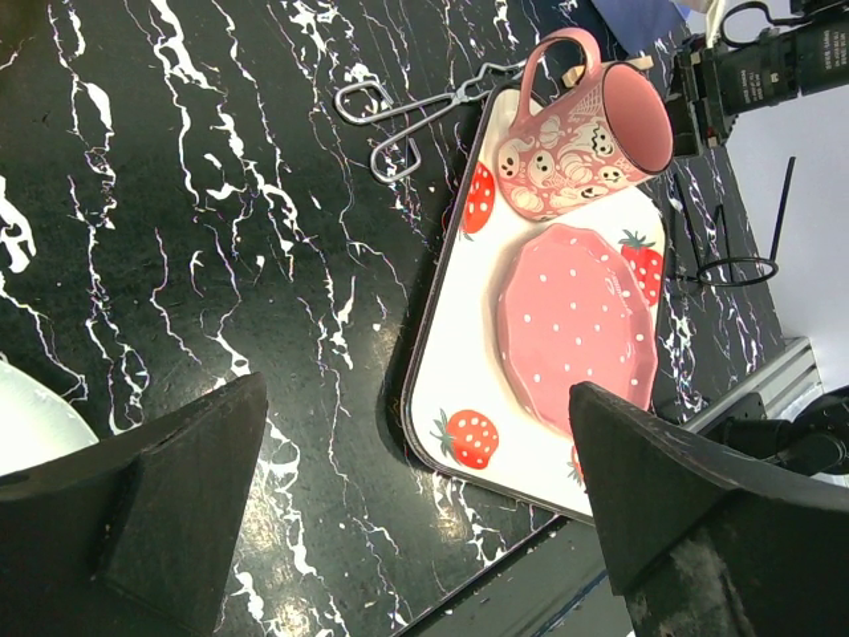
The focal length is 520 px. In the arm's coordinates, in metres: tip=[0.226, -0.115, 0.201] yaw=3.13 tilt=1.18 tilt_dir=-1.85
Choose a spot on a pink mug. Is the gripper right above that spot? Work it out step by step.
Pink mug: at (597, 142)
Going straight down, the gripper lands at: (243, 417)
Gap right in the picture ≈ 0.196 m
Gap up in the picture ≈ 0.194 m
Picture right, in the arm's axes = (cos(yaw), sin(yaw)) = (cos(3.13), sin(3.13)) = (-1.000, 0.012)
Picture up, in the arm's axes = (-sin(yaw), cos(yaw)) = (-0.012, -1.000)
Move = gap right × picture right + gap up × picture up = 0.196 × (-1.000, 0.012) + 0.194 × (-0.012, -1.000) = (-0.198, -0.192) m
Goal = tip + move = (0.226, -0.115) + (-0.198, -0.192) = (0.028, -0.307) m
Distance to move = √((-0.198)² + (-0.192)²) = 0.276 m
Lined up (within 0.02 m)? 0.276 ≥ 0.02, so no
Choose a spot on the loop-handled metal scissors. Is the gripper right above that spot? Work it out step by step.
Loop-handled metal scissors: at (467, 93)
Going straight down, the gripper lands at: (243, 417)
Gap right in the picture ≈ 0.164 m
Gap up in the picture ≈ 0.287 m
Picture right, in the arm's axes = (cos(yaw), sin(yaw)) = (cos(3.13), sin(3.13)) = (-1.000, 0.012)
Picture up, in the arm's axes = (-sin(yaw), cos(yaw)) = (-0.012, -1.000)
Move = gap right × picture right + gap up × picture up = 0.164 × (-1.000, 0.012) + 0.287 × (-0.012, -1.000) = (-0.167, -0.285) m
Goal = tip + move = (0.226, -0.115) + (-0.167, -0.285) = (0.059, -0.400) m
Distance to move = √((-0.167)² + (-0.285)²) = 0.330 m
Lined up (within 0.02 m)? 0.330 ≥ 0.02, so no
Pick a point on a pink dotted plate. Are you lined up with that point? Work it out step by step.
Pink dotted plate: at (576, 324)
Going straight down, the gripper lands at: (243, 417)
Gap right in the picture ≈ 0.280 m
Gap up in the picture ≈ 0.093 m
Picture right, in the arm's axes = (cos(yaw), sin(yaw)) = (cos(3.13), sin(3.13)) = (-1.000, 0.012)
Picture up, in the arm's axes = (-sin(yaw), cos(yaw)) = (-0.012, -1.000)
Move = gap right × picture right + gap up × picture up = 0.280 × (-1.000, 0.012) + 0.093 × (-0.012, -1.000) = (-0.281, -0.090) m
Goal = tip + move = (0.226, -0.115) + (-0.281, -0.090) = (-0.055, -0.205) m
Distance to move = √((-0.281)² + (-0.090)²) = 0.295 m
Lined up (within 0.02 m)? 0.295 ≥ 0.02, so no
